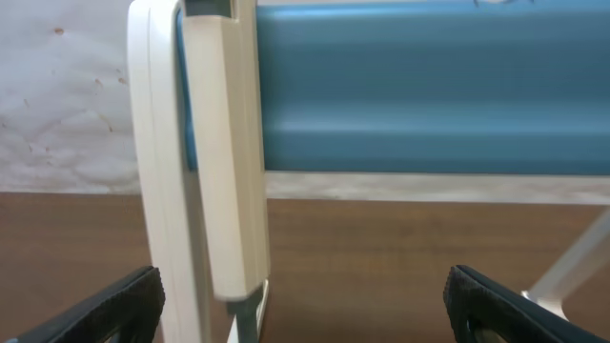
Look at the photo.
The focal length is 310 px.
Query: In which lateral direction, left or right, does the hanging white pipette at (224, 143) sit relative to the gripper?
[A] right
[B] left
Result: B
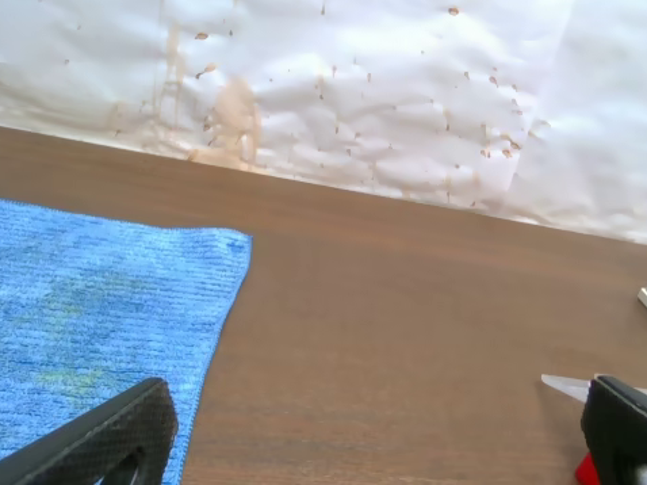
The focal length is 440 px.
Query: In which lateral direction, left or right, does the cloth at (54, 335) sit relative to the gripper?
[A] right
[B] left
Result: B
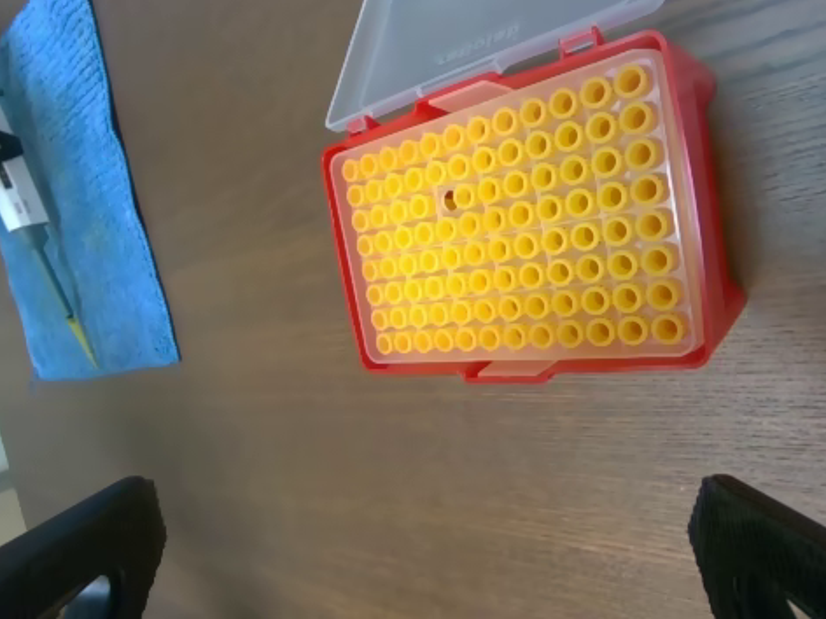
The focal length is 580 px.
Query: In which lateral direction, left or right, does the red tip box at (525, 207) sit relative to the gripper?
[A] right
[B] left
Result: A
